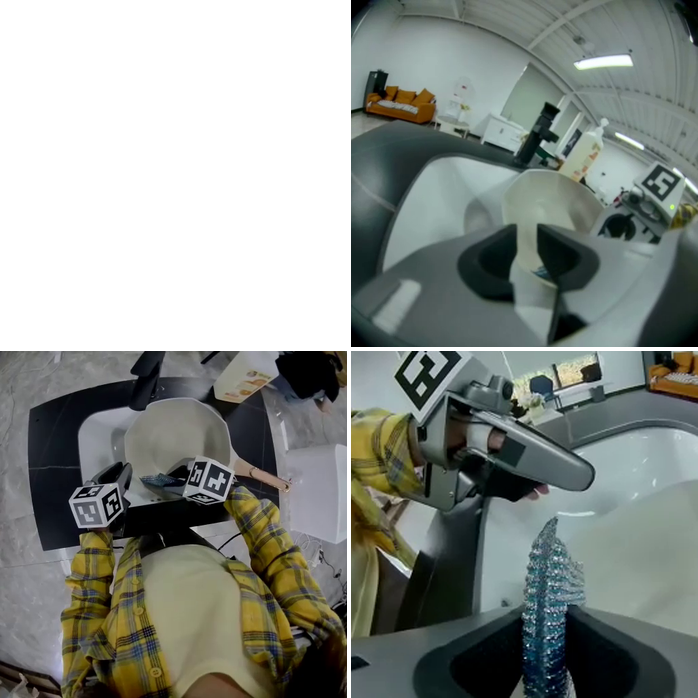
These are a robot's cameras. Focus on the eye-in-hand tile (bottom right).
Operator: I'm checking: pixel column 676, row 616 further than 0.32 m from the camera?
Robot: no
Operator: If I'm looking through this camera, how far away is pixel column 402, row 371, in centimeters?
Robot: 13.0 cm
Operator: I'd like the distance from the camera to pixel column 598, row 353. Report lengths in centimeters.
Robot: 243.1 cm
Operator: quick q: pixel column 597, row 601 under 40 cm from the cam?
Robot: yes
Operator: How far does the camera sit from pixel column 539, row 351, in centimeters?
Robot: 257.7 cm
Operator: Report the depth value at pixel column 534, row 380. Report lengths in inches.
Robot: 105.9 in
